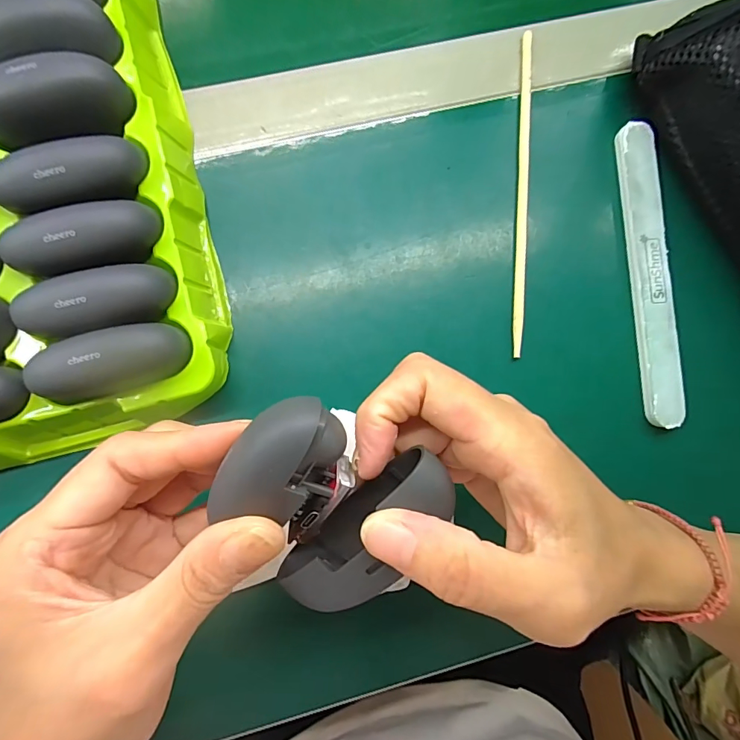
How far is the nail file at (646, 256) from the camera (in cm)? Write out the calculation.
Opposite edges: (632, 121), (667, 429)
Real size ≈ 17.8 cm
Apparent size = √((667 - 632)² + (429 - 121)²) = 310 px
Focal length ≈ 420 px
Distance = focal length · real size / apparent size = 420 · 17.8 / 310 = 24.1 cm
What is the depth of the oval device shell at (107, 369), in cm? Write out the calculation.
Opposite edges: (23, 381), (192, 347)
Real size ≈ 7.5 cm
Apparent size = √((192 - 23)² + (381 - 347)²) = 172 px
Distance = focal length · real size / apparent size = 420 · 7.5 / 172 = 18.3 cm
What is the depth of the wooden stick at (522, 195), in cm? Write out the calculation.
Opposite edges: (528, 30), (516, 360)
Real size ≈ 18.9 cm
Apparent size = √((528 - 516)² + (360 - 30)²) = 330 px
Distance = focal length · real size / apparent size = 420 · 18.9 / 330 = 24.1 cm
